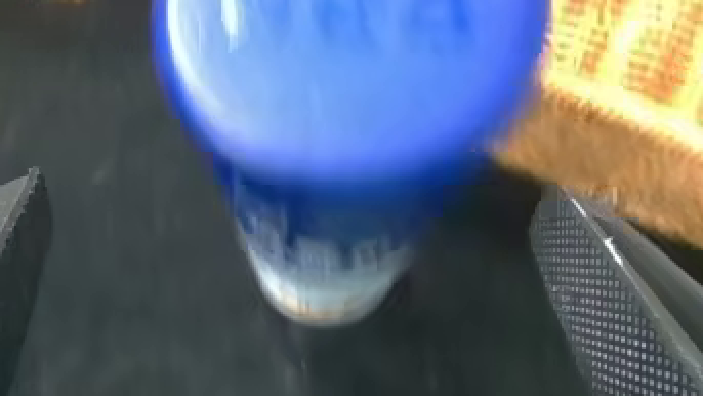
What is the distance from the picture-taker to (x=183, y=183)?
249 mm

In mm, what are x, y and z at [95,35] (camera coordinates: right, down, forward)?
(-104, -66, 262)

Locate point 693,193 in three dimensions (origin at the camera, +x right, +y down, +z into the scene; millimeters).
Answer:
(104, -1, 224)

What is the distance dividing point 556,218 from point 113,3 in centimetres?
21.0

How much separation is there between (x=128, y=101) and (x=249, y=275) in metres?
0.085

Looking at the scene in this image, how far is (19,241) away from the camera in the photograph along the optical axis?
0.336ft

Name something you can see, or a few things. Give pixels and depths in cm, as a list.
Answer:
- bottle (353, 42): 8.4 cm

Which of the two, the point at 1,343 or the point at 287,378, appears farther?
the point at 287,378

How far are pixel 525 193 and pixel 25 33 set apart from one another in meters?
0.208

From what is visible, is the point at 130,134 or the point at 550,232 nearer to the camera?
the point at 550,232

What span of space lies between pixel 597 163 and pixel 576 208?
11.9 centimetres

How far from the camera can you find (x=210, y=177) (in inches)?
9.85

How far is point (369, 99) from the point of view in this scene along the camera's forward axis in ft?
0.269

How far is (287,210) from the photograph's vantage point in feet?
0.311

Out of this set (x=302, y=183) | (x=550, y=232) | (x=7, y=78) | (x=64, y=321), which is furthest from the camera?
(x=7, y=78)

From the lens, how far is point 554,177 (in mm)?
255

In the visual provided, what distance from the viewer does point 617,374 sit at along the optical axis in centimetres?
10.4

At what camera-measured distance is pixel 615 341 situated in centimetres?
10.5
